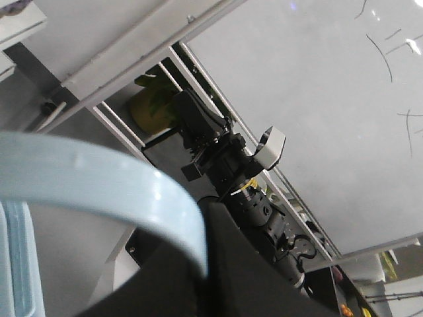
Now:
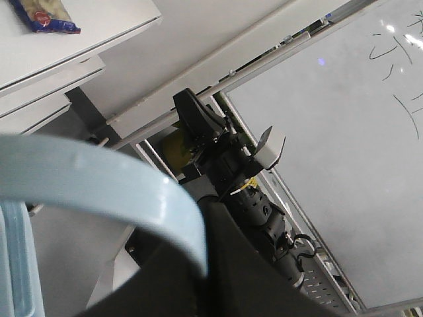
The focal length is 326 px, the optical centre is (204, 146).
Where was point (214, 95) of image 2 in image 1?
[173, 46]
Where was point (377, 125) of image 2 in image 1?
[349, 69]
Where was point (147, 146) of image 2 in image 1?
[106, 108]
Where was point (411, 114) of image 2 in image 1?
[385, 56]
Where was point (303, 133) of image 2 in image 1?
[272, 83]
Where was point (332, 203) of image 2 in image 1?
[304, 154]
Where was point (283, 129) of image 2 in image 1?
[250, 79]
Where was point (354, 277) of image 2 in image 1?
[328, 225]
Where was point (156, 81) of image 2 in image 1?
[110, 34]
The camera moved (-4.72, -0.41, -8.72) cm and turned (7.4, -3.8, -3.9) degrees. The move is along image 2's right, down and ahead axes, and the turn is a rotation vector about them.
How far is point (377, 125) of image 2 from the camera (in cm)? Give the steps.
Same point in image 1: (349, 69)
Lens distortion: small
Without the rotation = (349, 69) rotated by (-7.4, 3.8, 3.9) degrees = (376, 121)
Shift in y = 121 - 125 = -4 px, too small to triangulate
Depth by eye ≈ 106.3 cm
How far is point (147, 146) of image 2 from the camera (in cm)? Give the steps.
Same point in image 1: (106, 108)
Lens distortion: small
Without the rotation = (106, 108) rotated by (-7.4, 3.8, 3.9) degrees = (131, 145)
Shift in x = 131 - 147 = -16 px
Pixels from centre = 131 - 204 = -73 px
Depth = (focal length * move right - pixels from centre * move ahead) / shift = (326 * (-4.72) - (-73) * (-8.72)) / (-16) = (-1538.72 - 636.56) / (-16) = -2175.28 / (-16) = 136.0 cm
